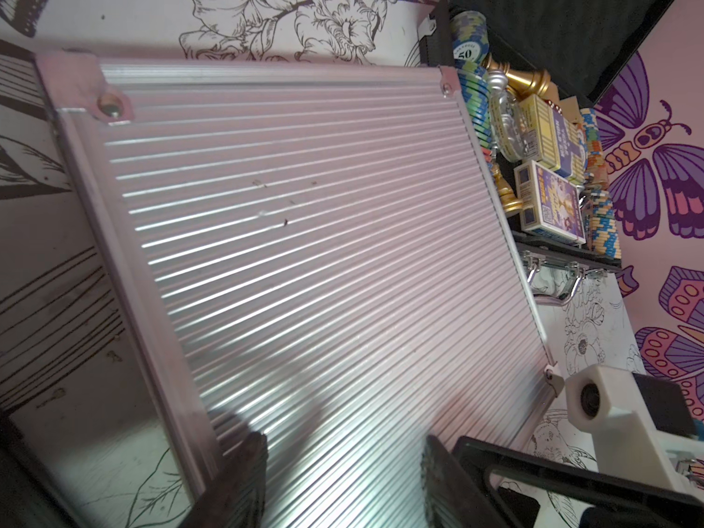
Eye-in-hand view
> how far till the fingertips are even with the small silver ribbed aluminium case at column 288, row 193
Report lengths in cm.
5.9
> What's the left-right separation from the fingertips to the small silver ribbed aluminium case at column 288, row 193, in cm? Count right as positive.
-2.2
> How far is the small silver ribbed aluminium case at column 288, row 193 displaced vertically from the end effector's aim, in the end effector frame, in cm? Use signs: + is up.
5.9
